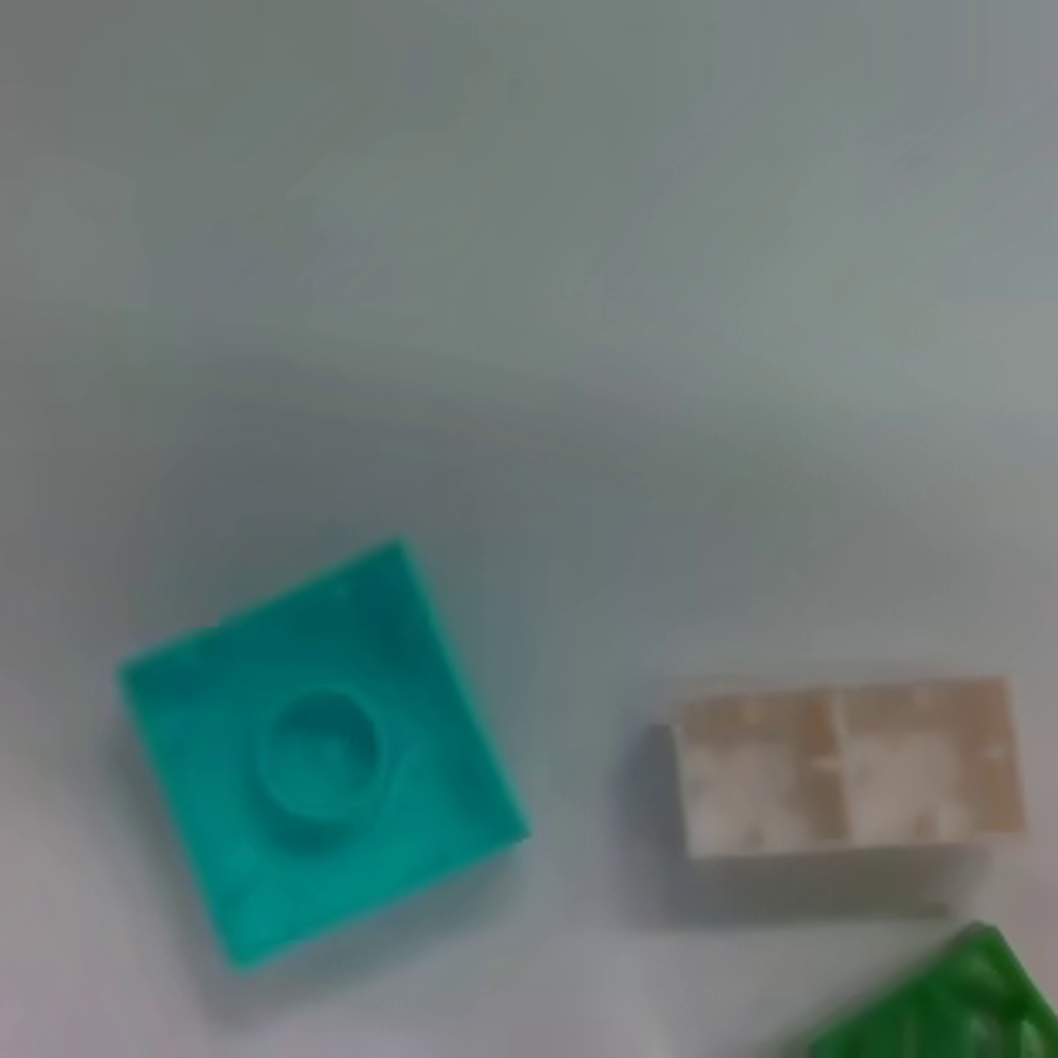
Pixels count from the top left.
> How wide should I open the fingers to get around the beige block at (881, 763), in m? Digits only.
0.014
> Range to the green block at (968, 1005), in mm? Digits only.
191
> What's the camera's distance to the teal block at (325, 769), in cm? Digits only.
20.3
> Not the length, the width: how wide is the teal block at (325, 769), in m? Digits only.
0.031
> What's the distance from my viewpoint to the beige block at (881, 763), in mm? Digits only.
194
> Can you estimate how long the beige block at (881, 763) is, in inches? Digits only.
1.2
